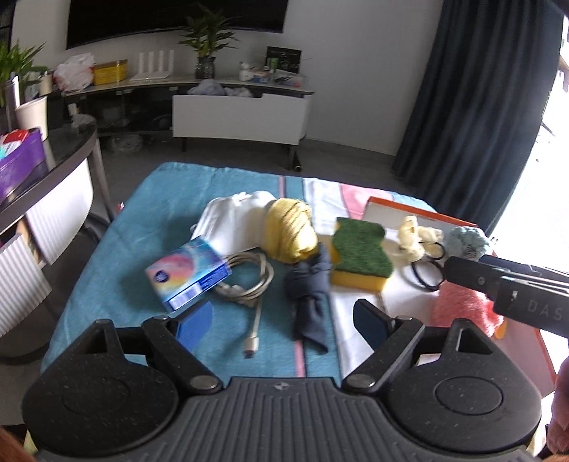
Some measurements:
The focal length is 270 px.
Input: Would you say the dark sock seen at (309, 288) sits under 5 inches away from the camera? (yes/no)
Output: no
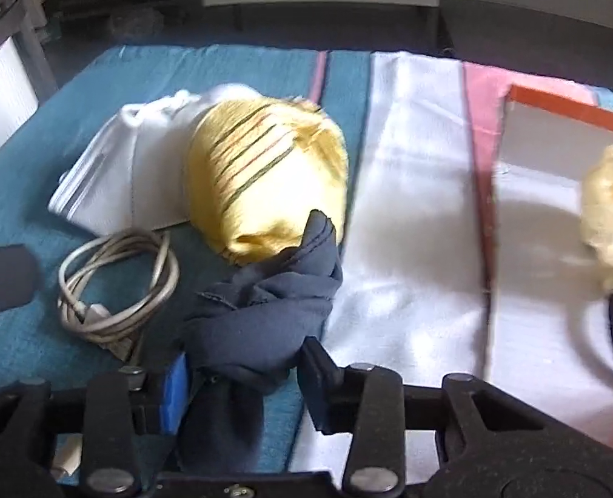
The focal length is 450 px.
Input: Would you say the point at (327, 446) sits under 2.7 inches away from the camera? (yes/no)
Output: no
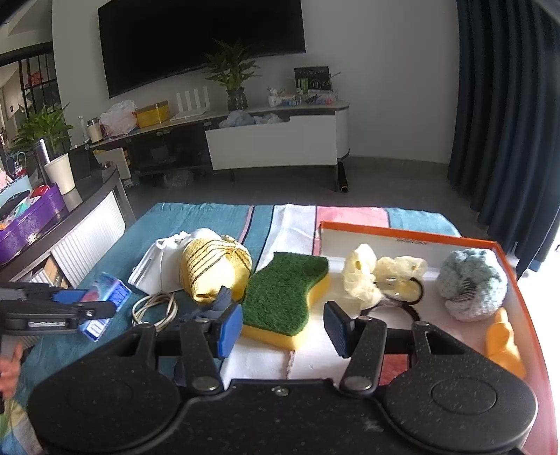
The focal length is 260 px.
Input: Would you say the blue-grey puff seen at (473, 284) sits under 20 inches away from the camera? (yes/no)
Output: yes
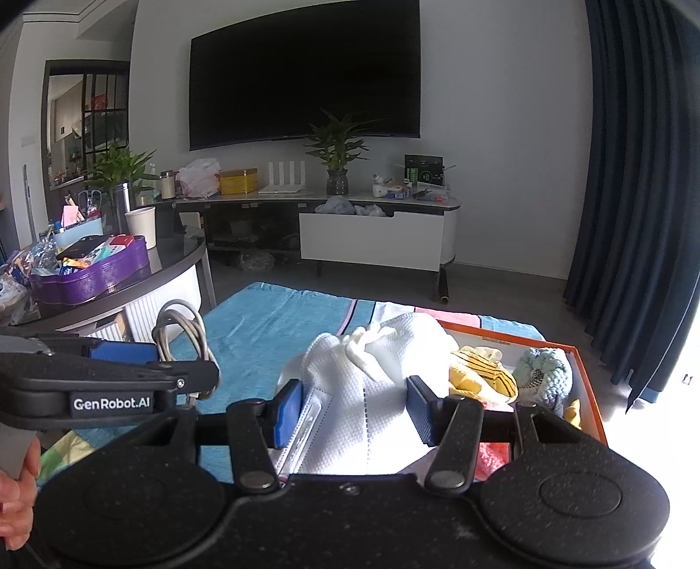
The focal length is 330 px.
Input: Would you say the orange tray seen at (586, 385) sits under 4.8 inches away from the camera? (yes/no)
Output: no
